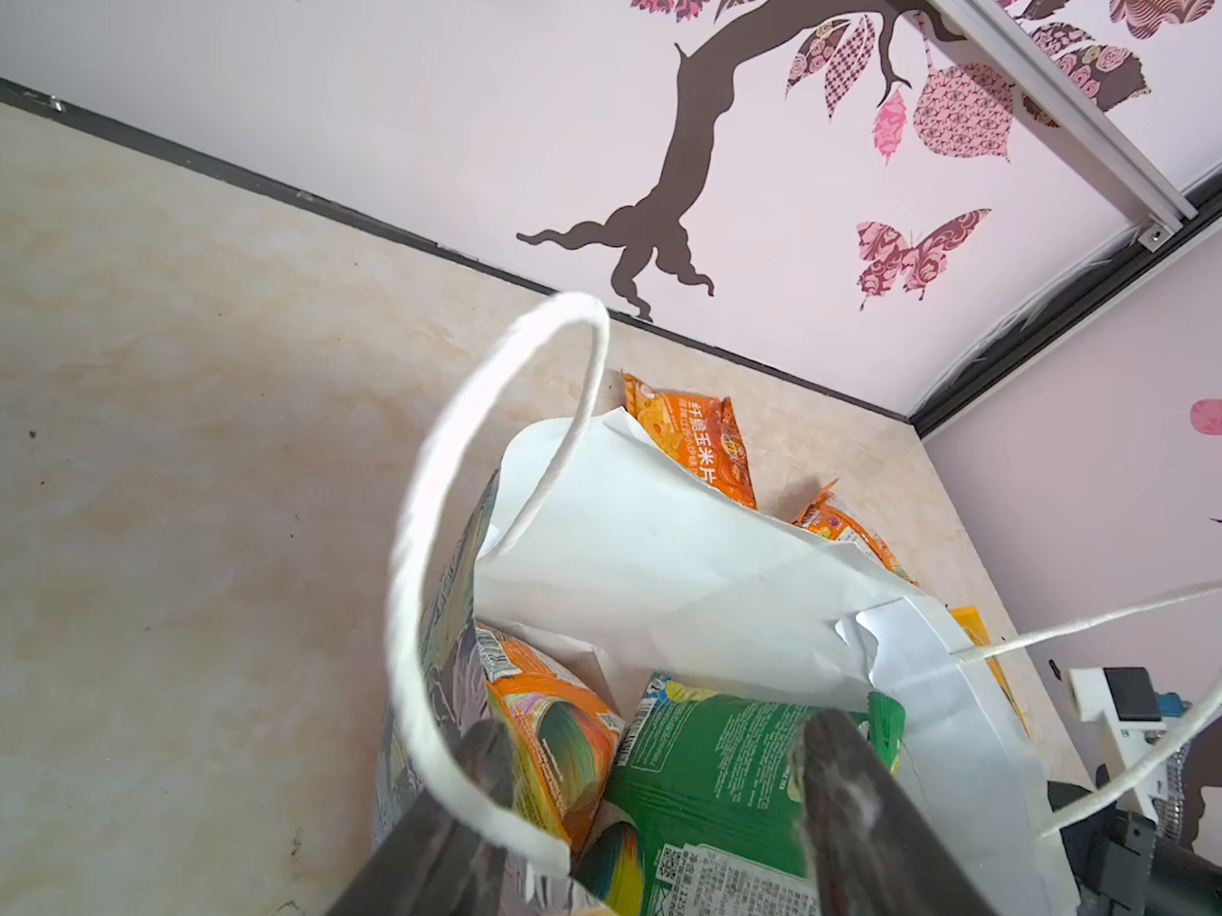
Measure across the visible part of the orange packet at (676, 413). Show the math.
True size ≈ 15.2 cm
Opposite edges: (624, 380), (747, 460)
Size in the image = √((747 − 624)² + (460 − 380)²) = 147 px
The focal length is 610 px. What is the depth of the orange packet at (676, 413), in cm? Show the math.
Distance from the camera = focal length × true size / size in the image = 610 × 15.2 / 147 = 63.1 cm
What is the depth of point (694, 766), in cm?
28.0
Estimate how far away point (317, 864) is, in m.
0.299
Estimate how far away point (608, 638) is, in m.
0.362
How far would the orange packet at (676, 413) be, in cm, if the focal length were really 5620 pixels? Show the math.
Distance from the camera = focal length × true size / size in the image = 5620 × 15.2 / 147 = 581.1 cm
